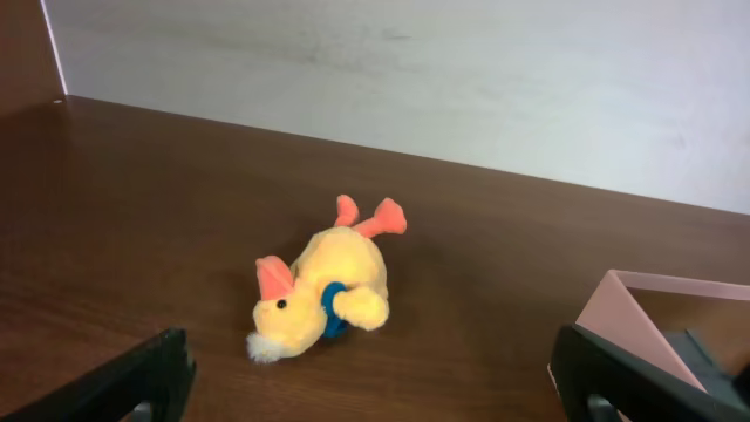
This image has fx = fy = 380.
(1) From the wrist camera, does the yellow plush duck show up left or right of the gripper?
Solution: left
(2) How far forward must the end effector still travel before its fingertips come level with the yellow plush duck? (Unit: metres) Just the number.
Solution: 0.145
